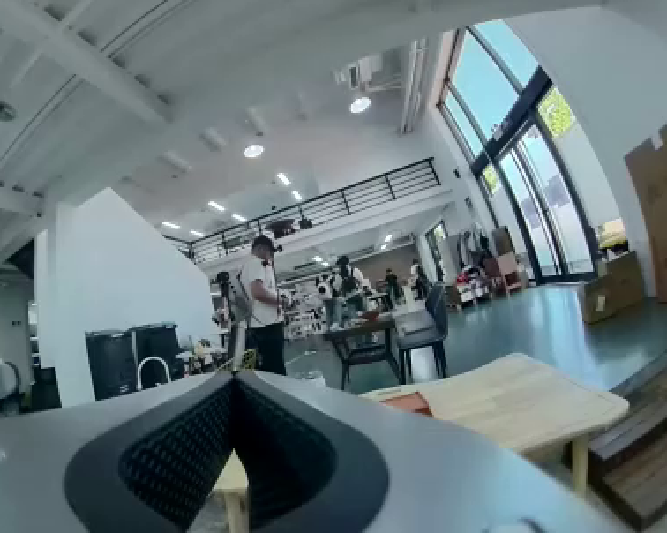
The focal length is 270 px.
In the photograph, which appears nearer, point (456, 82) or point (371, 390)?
point (371, 390)

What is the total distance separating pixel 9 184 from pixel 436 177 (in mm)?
8156

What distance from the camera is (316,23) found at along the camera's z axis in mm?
1335

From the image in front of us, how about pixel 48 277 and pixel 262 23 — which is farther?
pixel 48 277

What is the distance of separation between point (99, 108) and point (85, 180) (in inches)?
29.50

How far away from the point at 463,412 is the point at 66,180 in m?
3.203

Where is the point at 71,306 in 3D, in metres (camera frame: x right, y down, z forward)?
(-2.200, 0.417, 1.583)

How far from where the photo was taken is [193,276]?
16.099 ft

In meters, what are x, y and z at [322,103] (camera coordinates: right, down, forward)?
(-0.087, -4.173, 6.306)

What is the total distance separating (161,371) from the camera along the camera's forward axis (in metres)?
2.740

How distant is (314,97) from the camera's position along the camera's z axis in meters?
6.017

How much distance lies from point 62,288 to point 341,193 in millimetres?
6480

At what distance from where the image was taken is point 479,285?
5146mm

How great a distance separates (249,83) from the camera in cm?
141.0

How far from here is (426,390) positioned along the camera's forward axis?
123.2 cm

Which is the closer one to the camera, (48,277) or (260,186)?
(48,277)

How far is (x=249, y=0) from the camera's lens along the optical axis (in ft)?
3.325

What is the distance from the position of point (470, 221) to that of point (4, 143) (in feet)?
25.065

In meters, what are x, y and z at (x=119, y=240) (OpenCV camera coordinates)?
(-3.065, -0.332, 3.035)

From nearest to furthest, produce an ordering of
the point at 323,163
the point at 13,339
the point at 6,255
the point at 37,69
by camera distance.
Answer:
1. the point at 37,69
2. the point at 6,255
3. the point at 13,339
4. the point at 323,163

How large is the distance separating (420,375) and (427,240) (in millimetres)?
5983

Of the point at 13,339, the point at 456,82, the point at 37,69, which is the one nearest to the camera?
the point at 37,69

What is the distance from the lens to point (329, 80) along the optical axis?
557.1 centimetres
